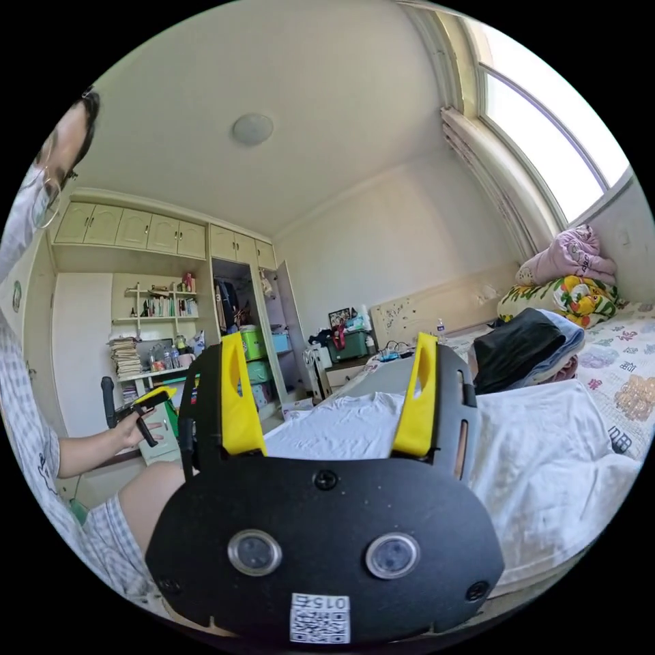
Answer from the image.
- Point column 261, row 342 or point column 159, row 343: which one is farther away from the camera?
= point column 261, row 342
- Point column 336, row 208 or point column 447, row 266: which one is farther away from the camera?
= point column 336, row 208
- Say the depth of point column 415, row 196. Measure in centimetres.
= 308
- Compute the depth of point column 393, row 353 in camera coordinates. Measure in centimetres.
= 271
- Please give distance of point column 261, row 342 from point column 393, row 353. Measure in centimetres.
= 262
